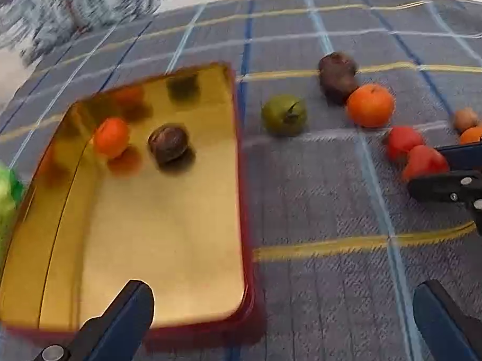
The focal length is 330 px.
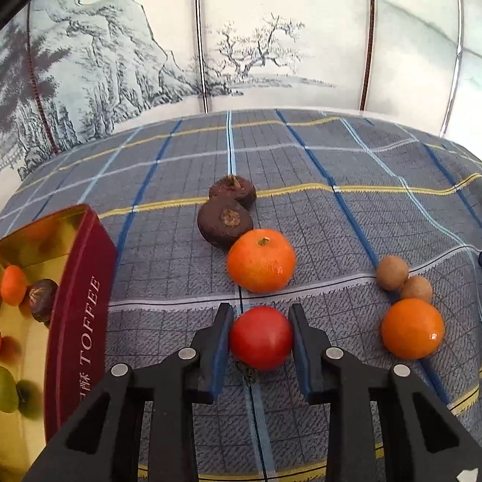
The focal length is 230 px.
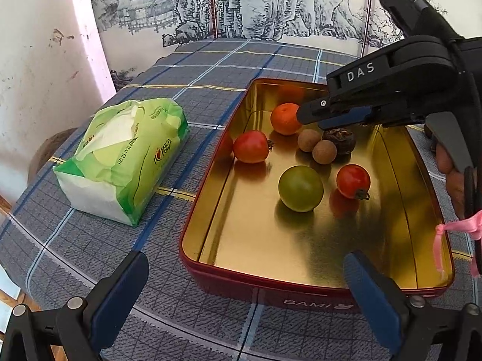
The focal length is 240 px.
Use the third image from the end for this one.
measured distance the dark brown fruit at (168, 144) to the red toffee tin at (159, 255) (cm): 9.6
